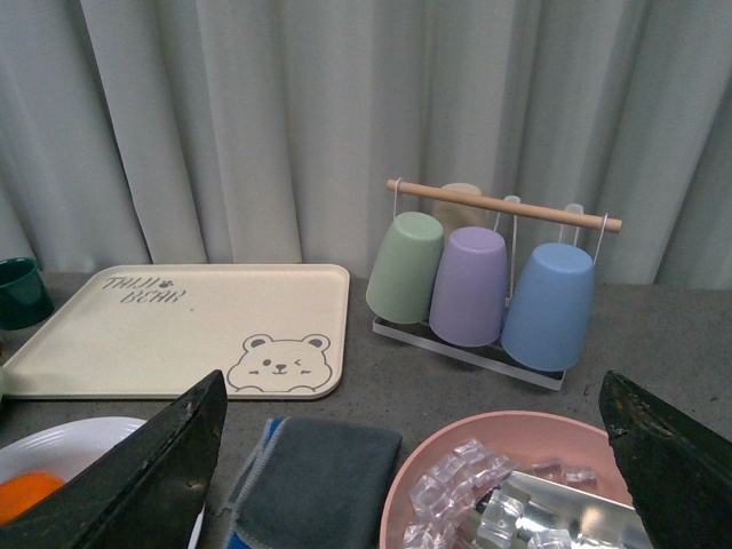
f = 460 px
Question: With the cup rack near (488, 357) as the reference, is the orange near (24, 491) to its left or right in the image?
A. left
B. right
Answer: A. left

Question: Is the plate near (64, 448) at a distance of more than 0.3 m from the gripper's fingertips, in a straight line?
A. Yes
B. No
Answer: A. Yes

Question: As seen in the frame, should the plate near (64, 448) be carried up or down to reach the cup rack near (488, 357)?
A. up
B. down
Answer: A. up

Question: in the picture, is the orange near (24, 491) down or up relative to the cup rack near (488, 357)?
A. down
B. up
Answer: A. down

